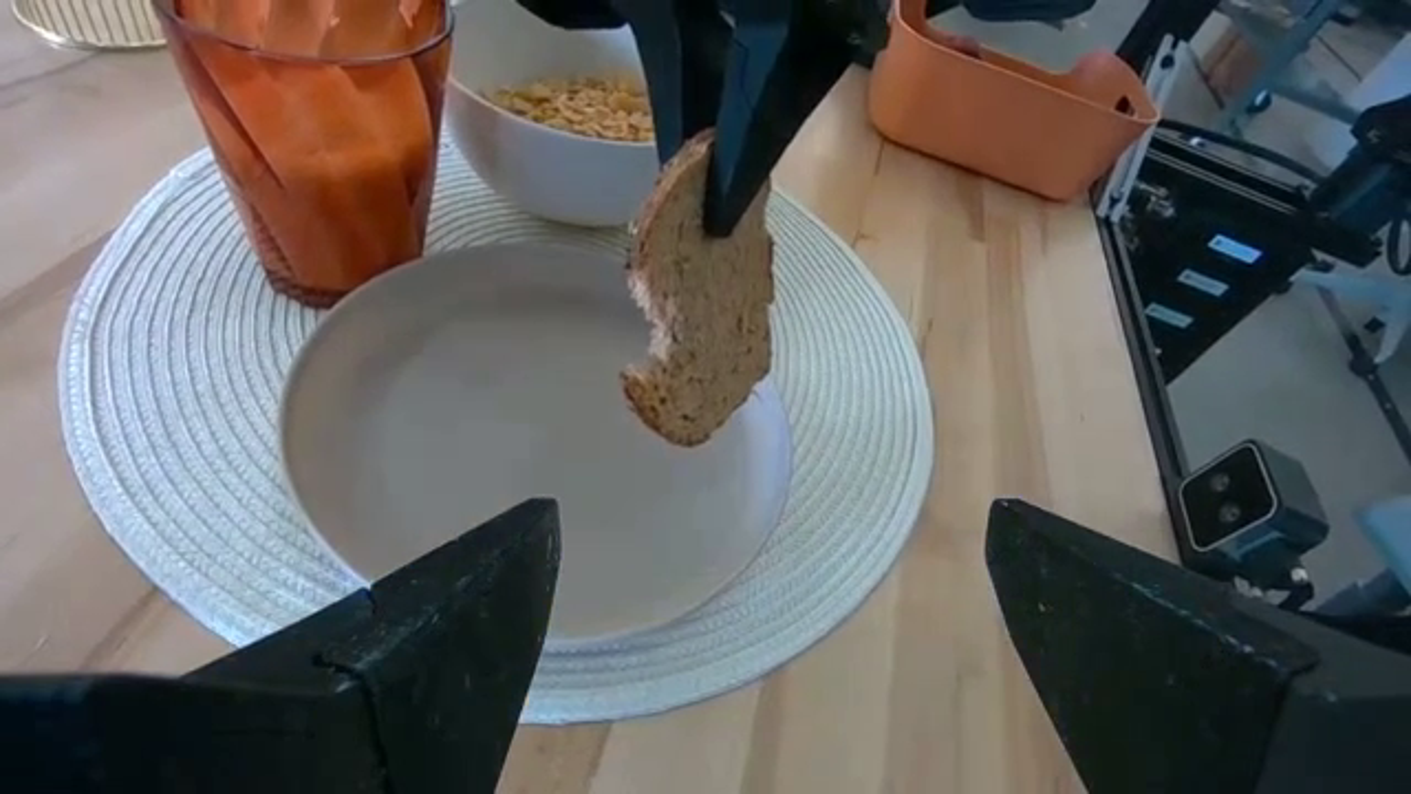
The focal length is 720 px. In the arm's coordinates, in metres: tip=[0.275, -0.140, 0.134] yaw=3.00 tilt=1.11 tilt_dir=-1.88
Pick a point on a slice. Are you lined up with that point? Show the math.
Slice: pixel (704, 309)
Where the gripper would land if lowered vertically: (597, 771)
Error right in the picture ≈ 0.003 m
Error up in the picture ≈ 0.111 m
Picture right, in the arm's axes = (cos(yaw), sin(yaw)) = (cos(3.00), sin(3.00)) = (-0.990, 0.141)
Picture up, in the arm's axes = (-sin(yaw), cos(yaw)) = (-0.141, -0.990)
Move = error right · picture right + error up · picture up = 0.003 · (-0.990, 0.141) + 0.111 · (-0.141, -0.990) = (-0.019, -0.109) m
Goal = tip + move = (0.275, -0.140) + (-0.019, -0.109) = (0.256, -0.249) m
Length of the move = √((-0.019)² + (-0.109)²) = 0.111 m
Lined up (within 0.02 m)? 0.111 ≥ 0.02, so no
